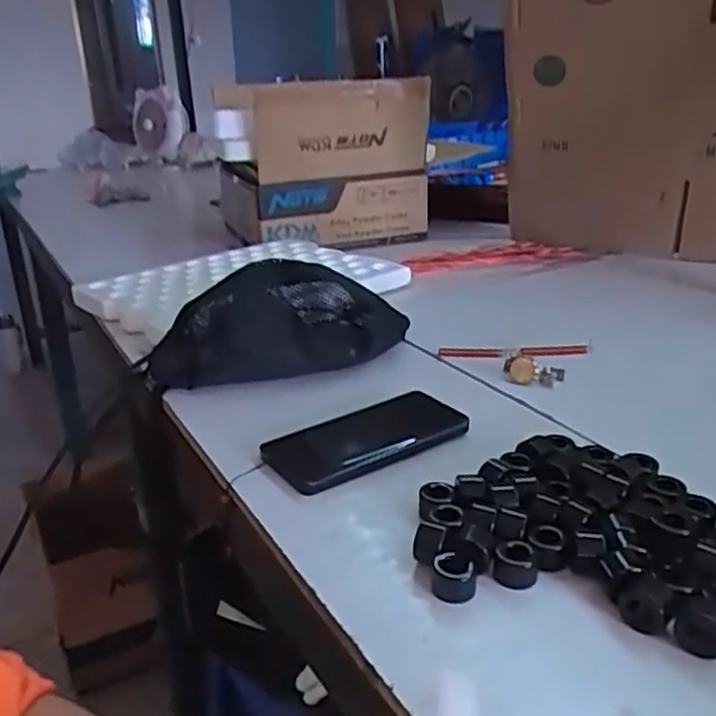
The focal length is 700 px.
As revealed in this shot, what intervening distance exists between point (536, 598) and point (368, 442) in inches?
7.97

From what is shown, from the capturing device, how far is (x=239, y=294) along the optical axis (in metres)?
0.753

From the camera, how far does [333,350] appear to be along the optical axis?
28.47 inches

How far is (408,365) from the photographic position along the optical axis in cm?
75.5

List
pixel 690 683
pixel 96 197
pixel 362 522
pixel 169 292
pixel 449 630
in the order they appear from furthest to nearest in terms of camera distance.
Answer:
pixel 96 197
pixel 169 292
pixel 362 522
pixel 449 630
pixel 690 683

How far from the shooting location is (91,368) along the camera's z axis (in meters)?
1.750

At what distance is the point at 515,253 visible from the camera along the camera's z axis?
3.764 feet

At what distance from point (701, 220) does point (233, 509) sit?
0.846 m

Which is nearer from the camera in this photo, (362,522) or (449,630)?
(449,630)

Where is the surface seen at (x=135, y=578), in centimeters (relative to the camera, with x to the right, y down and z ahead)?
(-38.1, 37.6, 120.3)

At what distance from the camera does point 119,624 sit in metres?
1.189

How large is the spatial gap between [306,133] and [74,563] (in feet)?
2.815

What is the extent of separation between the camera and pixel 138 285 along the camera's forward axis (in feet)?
3.316

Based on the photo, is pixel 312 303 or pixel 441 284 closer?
pixel 312 303

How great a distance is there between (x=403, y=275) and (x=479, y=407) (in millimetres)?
398

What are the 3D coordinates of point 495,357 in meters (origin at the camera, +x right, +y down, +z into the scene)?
(0.146, 0.000, 0.748)

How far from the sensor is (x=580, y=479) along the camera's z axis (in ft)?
1.622

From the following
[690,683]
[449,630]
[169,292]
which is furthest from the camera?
[169,292]

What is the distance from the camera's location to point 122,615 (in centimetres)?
119.3

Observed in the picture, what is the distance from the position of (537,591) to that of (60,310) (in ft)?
5.659

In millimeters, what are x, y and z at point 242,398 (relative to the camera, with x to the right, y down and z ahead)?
(-110, 38, 668)

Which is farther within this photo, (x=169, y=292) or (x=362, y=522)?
(x=169, y=292)

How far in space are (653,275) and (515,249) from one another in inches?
8.88
